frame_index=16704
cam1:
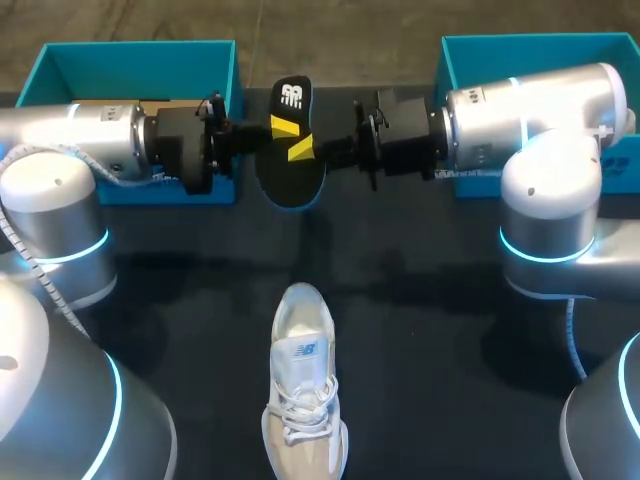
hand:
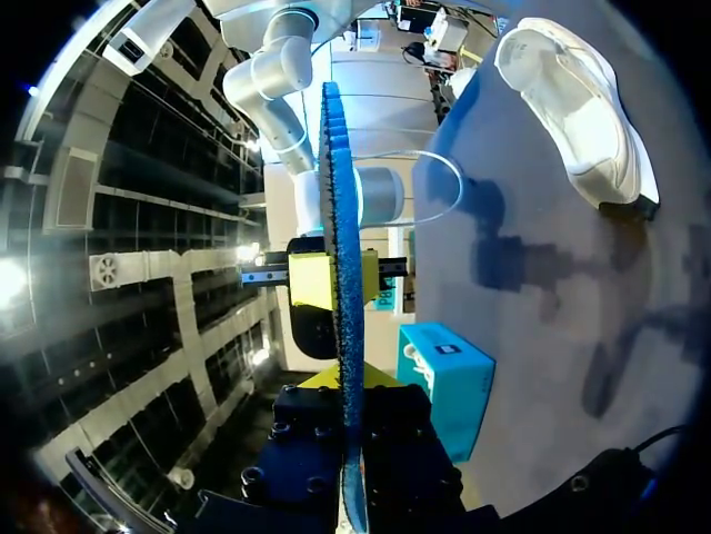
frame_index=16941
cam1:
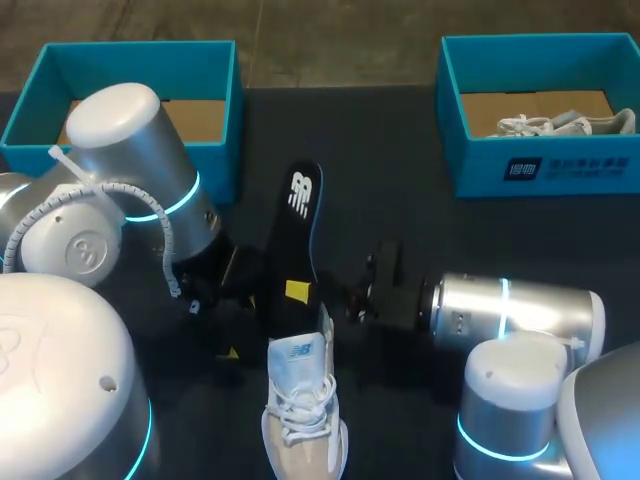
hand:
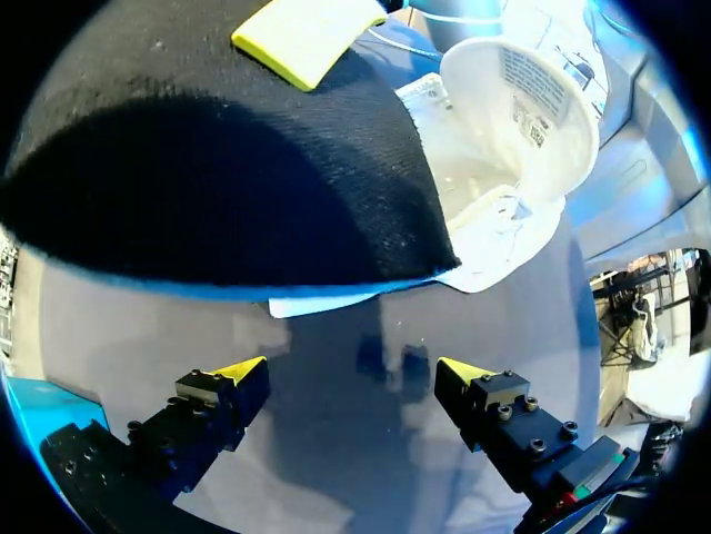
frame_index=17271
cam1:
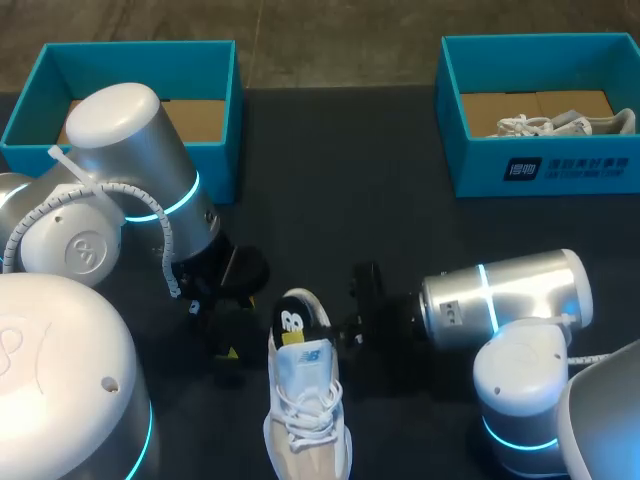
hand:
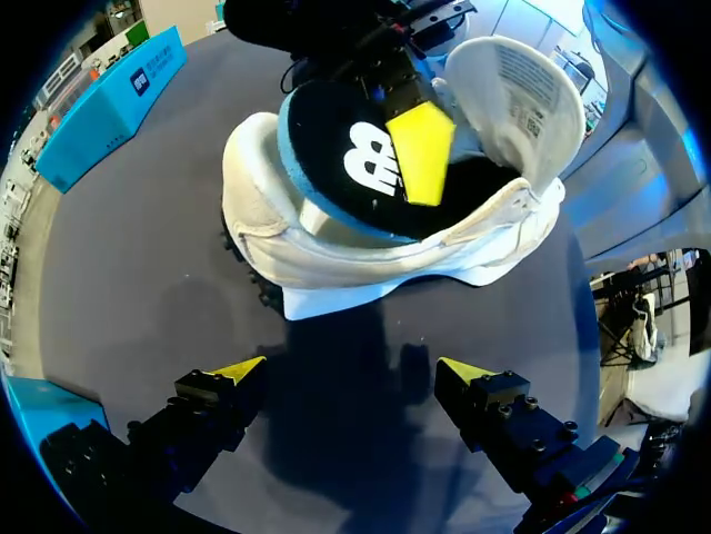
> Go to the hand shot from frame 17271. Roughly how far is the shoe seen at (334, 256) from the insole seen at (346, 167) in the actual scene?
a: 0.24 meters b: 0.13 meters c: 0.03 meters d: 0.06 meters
c
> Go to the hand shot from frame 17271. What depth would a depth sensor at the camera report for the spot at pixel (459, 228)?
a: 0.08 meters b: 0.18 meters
a
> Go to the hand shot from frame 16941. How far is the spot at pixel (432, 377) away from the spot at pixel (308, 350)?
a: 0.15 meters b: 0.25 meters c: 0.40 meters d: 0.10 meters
d
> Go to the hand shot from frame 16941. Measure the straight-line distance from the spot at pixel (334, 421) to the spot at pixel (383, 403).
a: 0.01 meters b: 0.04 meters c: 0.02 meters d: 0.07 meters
b
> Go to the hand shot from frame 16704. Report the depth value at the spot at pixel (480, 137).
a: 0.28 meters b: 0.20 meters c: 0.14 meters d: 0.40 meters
d
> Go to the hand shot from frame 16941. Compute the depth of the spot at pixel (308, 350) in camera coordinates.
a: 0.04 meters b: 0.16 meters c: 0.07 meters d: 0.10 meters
b
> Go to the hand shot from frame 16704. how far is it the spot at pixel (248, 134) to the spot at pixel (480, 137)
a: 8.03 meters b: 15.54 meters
a
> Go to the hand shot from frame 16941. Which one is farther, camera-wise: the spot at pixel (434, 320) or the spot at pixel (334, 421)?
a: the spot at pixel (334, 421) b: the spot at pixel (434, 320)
b
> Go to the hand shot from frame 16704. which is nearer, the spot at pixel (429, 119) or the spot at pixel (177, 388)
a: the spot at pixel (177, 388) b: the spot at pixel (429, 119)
b
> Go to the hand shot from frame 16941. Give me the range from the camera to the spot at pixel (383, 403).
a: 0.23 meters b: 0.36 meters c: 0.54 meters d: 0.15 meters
d
